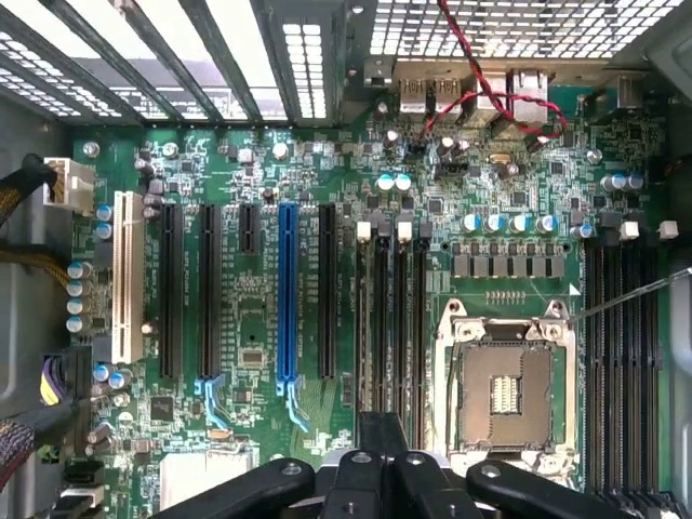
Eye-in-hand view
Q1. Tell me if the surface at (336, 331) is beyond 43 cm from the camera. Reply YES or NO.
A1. NO

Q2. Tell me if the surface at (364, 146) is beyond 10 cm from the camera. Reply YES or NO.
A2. YES

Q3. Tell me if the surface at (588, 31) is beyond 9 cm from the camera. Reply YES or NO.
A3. YES

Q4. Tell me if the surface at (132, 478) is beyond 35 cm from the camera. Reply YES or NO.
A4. NO

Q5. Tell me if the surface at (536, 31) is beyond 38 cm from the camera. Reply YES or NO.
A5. NO

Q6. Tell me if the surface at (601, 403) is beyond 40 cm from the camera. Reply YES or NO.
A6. NO

